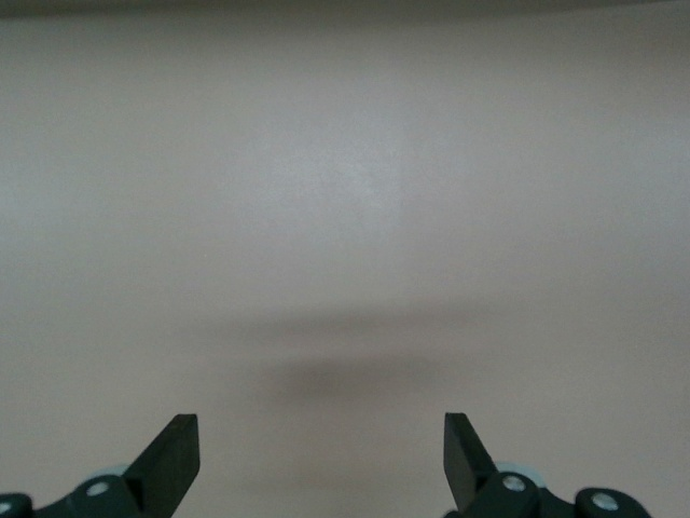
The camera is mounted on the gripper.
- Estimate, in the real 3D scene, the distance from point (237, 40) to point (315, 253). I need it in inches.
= 11.9
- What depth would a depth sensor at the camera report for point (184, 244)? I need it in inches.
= 22.6
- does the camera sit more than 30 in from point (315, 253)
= no
